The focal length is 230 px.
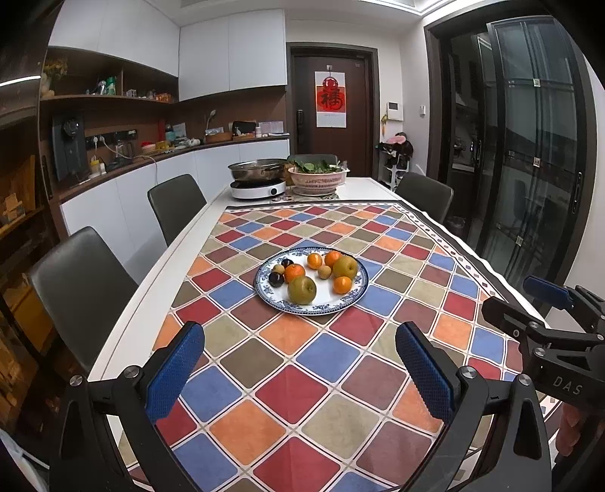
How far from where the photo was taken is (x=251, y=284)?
1.481 feet

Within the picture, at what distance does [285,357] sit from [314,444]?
0.13 m

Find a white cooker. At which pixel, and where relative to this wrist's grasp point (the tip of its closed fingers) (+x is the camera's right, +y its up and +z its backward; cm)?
[258,181], offset (-17.1, 34.9, -78.4)

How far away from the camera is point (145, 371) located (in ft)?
0.22

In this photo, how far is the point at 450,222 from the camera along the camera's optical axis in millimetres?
1924

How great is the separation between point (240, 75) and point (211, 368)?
2156 mm

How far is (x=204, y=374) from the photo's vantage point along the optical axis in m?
0.27

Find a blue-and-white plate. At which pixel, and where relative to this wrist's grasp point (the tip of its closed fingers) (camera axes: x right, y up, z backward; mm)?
(356, 295), offset (97, -32, -260)

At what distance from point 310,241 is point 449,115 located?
6.384 feet

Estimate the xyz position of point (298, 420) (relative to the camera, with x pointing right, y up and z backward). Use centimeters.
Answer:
(-0.1, -18.7, -22.0)

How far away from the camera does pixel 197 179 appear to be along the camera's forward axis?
194.5 centimetres

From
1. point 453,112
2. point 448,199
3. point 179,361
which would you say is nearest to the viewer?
point 179,361

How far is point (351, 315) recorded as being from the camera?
368 mm

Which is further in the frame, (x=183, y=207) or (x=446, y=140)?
(x=446, y=140)

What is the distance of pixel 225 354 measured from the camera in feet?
1.00

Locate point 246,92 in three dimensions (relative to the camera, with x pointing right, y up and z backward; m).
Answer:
(-0.491, 1.519, -1.709)

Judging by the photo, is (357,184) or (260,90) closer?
(357,184)

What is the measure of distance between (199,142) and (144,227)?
4.162 feet

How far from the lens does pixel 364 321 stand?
1.159 feet
